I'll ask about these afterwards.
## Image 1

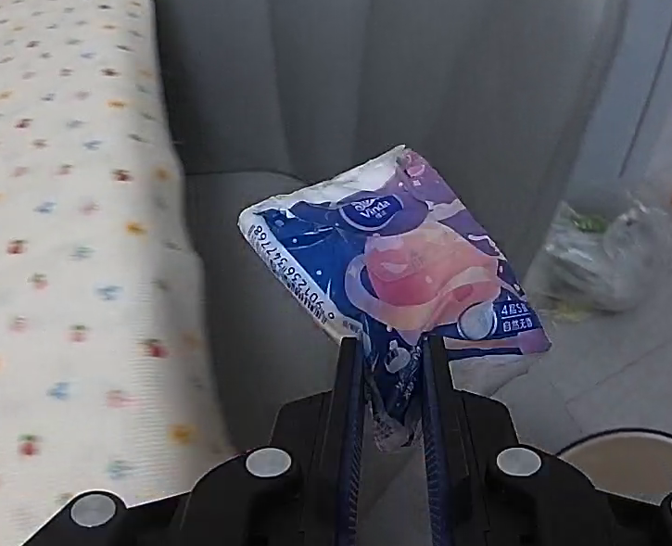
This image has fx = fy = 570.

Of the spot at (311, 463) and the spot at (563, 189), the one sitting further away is the spot at (563, 189).
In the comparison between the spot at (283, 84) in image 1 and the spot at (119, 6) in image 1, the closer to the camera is the spot at (119, 6) in image 1.
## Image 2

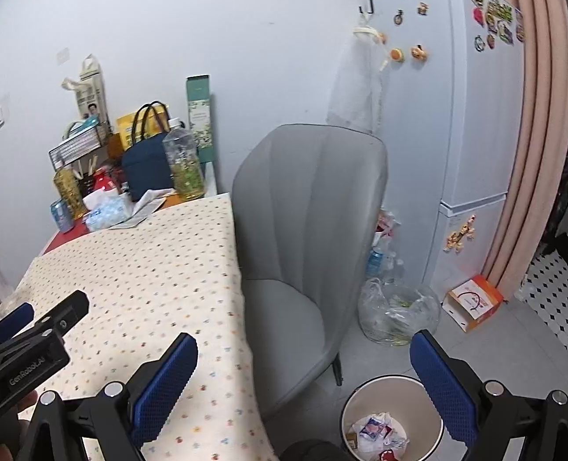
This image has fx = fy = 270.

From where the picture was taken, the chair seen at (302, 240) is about 29 inches away.
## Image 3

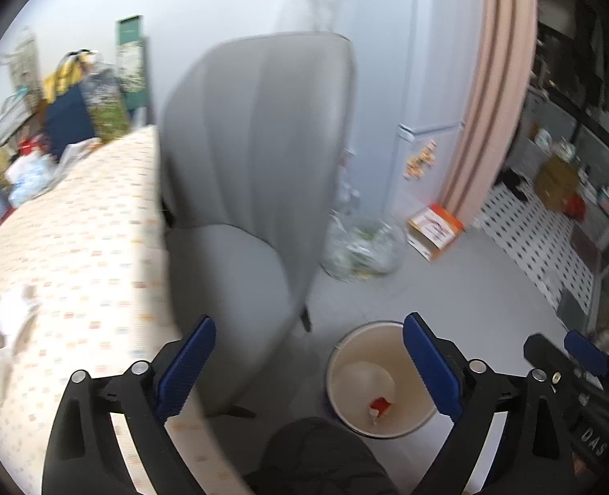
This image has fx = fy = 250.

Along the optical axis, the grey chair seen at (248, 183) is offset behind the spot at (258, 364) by 4 inches.
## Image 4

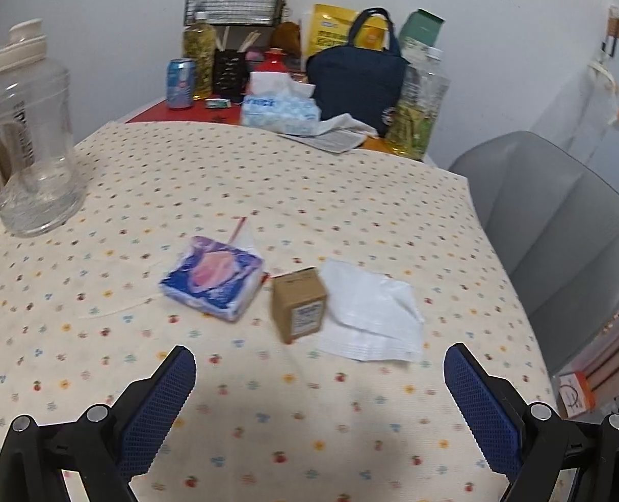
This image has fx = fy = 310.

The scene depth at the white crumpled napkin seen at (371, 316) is 9 inches.
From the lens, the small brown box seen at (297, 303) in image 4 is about 8 inches away.
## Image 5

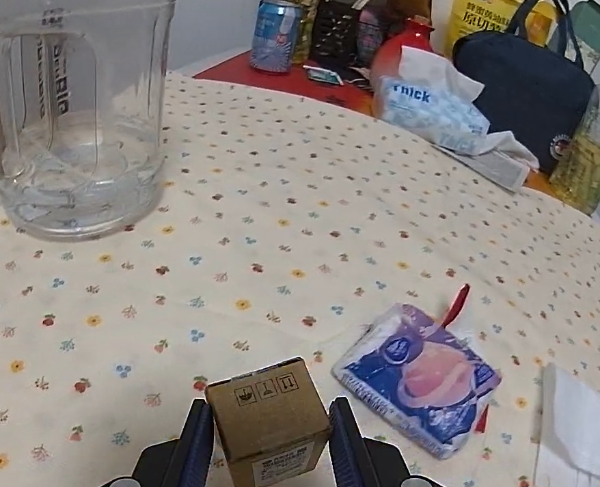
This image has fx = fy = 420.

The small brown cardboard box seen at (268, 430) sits 4 inches from the camera.
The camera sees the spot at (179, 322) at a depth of 8 inches.
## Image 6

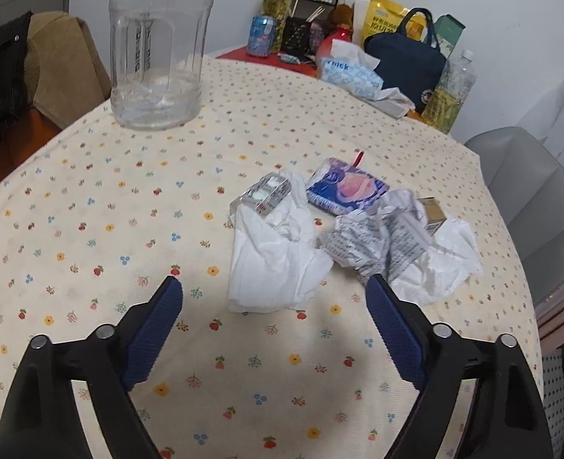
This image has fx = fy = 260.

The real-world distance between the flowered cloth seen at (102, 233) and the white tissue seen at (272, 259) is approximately 5 inches.
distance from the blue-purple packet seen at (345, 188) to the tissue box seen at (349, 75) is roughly 15 inches
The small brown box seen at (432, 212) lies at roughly 8 inches from the camera.
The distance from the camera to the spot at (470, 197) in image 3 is 39 inches.
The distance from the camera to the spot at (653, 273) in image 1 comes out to 32 inches.
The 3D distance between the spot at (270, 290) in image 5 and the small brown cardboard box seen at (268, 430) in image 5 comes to 5 inches.
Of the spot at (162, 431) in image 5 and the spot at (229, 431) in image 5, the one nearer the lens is the spot at (229, 431) in image 5.
